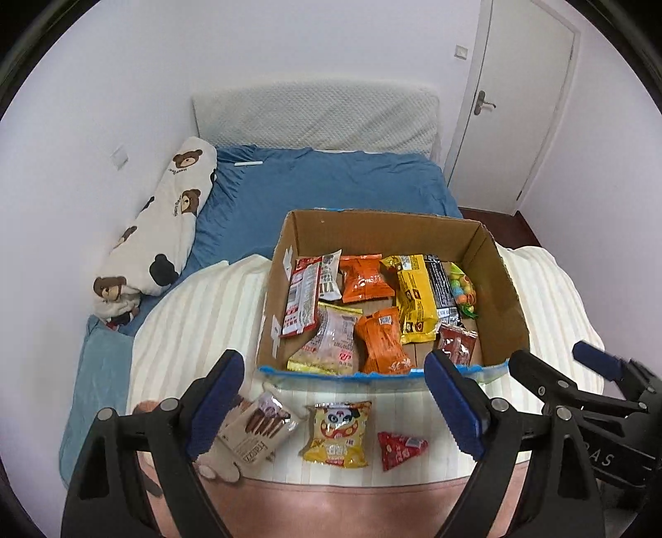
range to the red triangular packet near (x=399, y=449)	27 cm
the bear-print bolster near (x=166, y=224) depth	89 cm
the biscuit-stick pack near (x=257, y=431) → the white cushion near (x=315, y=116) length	159 cm
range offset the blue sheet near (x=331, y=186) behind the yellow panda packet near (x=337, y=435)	92 cm
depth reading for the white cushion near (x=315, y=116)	131 cm
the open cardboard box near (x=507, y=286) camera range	32 cm
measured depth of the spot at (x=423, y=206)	111 cm
